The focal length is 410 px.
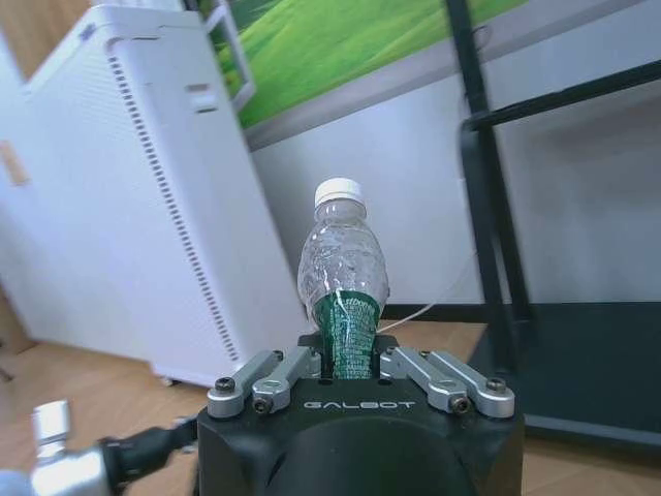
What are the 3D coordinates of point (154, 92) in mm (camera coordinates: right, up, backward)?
(-402, 376, -938)

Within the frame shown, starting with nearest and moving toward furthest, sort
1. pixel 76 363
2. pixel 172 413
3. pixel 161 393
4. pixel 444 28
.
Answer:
pixel 444 28 < pixel 172 413 < pixel 161 393 < pixel 76 363

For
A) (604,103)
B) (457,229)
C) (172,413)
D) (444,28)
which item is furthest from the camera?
(172,413)

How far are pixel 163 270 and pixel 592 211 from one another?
1.090 meters

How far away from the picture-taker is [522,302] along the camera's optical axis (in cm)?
95.5

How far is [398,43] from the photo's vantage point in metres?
1.027

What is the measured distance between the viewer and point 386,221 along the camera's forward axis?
49.43 inches

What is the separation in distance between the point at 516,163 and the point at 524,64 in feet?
0.723

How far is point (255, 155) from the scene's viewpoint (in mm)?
1464

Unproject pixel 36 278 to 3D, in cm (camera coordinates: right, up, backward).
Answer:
(-140.4, -12.3, -194.2)

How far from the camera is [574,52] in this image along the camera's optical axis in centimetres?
82.5

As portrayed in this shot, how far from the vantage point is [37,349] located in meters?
2.434

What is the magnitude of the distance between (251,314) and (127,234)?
0.442 metres

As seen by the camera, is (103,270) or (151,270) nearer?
(151,270)

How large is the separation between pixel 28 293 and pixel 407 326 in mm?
2028

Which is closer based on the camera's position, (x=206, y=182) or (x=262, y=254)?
(x=206, y=182)

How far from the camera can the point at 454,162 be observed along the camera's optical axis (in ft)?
3.453

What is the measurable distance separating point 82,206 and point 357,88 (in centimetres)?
94.0

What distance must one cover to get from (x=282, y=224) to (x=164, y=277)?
0.522 metres

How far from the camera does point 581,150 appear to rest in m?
0.883

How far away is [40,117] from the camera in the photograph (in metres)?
1.219

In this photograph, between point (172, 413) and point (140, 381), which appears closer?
point (172, 413)

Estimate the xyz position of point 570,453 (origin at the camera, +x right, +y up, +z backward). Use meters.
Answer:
(0.435, -0.356, -0.715)
